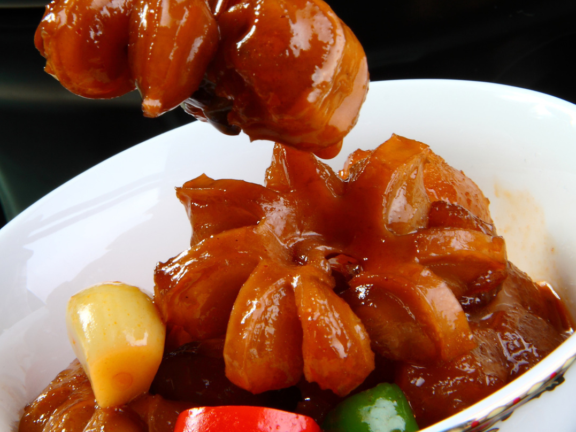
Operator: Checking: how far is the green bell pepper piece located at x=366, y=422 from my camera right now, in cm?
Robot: 22.1 centimeters
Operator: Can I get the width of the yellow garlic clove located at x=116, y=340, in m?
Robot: 0.017 meters
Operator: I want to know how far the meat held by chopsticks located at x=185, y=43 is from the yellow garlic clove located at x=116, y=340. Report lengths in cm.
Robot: 5.9 centimeters
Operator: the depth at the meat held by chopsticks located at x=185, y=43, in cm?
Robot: 21.6 centimeters
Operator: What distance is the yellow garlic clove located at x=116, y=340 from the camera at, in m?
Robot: 0.240 meters
